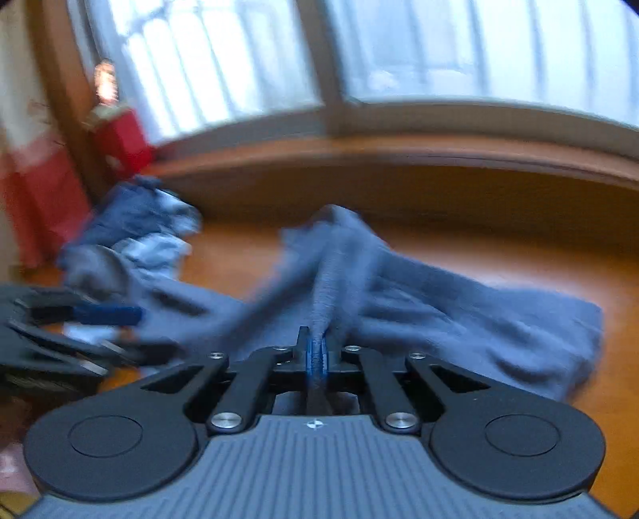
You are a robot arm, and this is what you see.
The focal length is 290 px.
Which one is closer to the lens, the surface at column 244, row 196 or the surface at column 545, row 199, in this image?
surface at column 545, row 199
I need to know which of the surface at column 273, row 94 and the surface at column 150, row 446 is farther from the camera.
surface at column 273, row 94
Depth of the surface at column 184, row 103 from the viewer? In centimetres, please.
62.7
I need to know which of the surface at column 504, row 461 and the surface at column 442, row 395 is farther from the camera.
surface at column 442, row 395
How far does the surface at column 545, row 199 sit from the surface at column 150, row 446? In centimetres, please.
40.3
